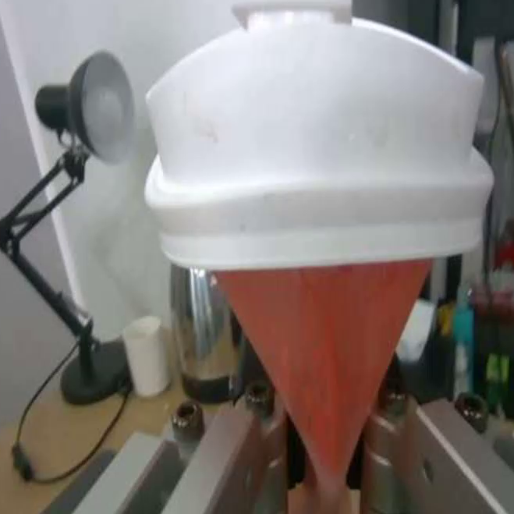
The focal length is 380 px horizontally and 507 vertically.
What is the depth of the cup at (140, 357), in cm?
66.3
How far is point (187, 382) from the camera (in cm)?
67.3
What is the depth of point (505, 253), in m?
2.08
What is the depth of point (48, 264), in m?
1.02
